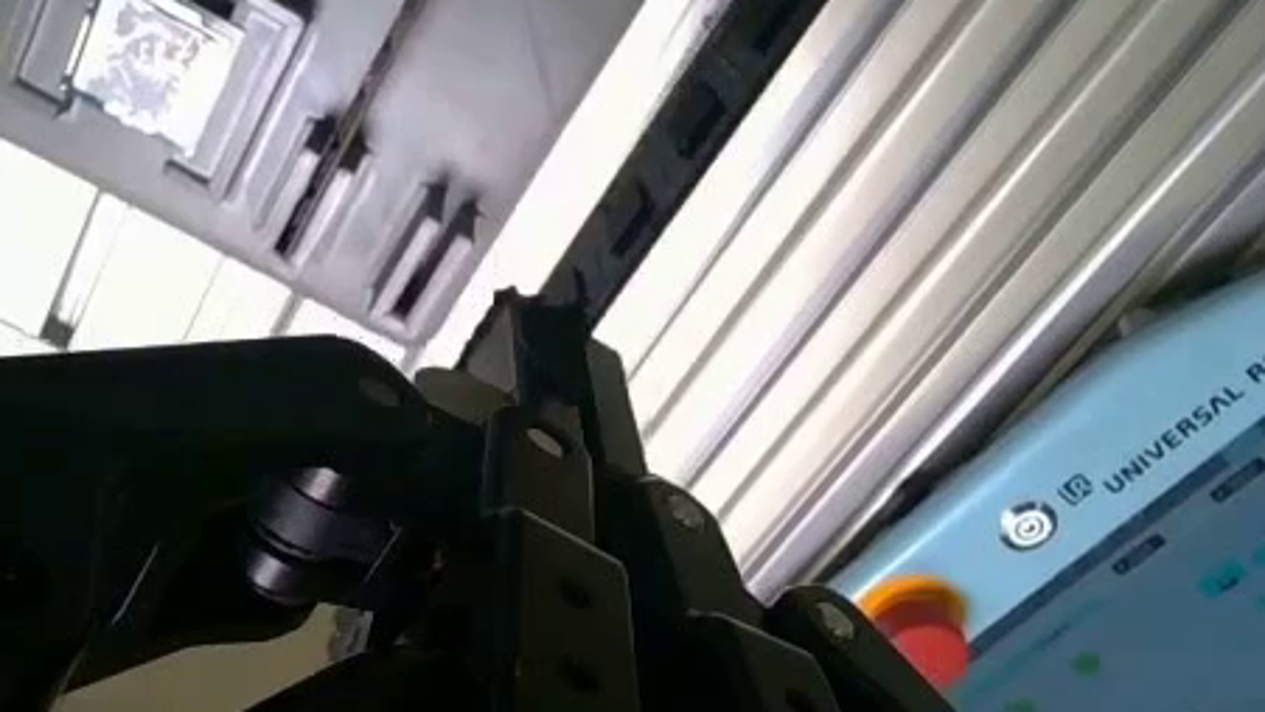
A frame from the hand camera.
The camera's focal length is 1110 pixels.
What's the camera depth reading for the square silver chip?
Answer:
28.3 cm
Quick check: width of the square silver chip?
Answer:
3.6 cm
